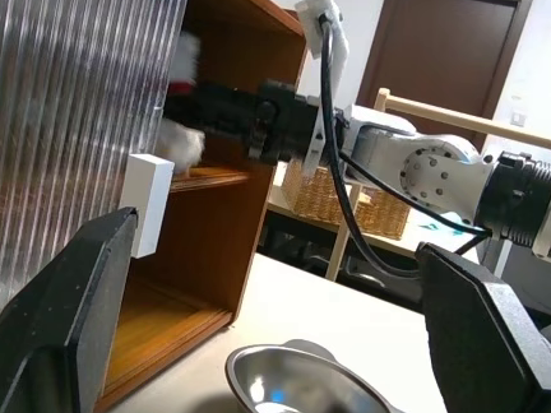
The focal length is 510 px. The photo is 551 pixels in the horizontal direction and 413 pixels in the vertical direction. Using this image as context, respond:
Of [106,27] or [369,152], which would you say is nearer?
[106,27]

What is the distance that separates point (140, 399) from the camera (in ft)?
1.224

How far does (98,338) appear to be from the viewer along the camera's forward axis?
0.265 feet

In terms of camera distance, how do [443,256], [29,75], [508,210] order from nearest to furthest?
[443,256], [29,75], [508,210]

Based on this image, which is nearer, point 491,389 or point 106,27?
point 491,389

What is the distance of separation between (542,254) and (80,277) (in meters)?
0.324

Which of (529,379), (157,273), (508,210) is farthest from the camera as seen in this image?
(157,273)

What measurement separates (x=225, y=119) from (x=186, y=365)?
21.7 centimetres

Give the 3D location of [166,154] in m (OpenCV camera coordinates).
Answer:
(-0.073, -0.035, 0.335)

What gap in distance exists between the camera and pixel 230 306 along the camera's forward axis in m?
0.518

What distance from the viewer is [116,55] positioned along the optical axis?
238 mm

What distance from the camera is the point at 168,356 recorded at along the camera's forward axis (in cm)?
40.9

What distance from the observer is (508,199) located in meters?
0.336

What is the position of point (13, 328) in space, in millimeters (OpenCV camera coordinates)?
(-37, 17, 68)

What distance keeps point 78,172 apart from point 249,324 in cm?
34.5

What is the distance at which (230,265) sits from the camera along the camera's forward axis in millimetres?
507

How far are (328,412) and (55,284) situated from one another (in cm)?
37.3

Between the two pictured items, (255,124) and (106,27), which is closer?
(106,27)

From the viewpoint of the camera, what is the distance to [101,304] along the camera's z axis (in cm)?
7.9

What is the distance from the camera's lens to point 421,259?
113mm

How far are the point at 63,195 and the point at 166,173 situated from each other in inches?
2.45

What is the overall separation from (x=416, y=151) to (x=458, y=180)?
0.116 feet

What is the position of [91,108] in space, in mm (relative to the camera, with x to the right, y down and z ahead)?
(-87, -46, 233)
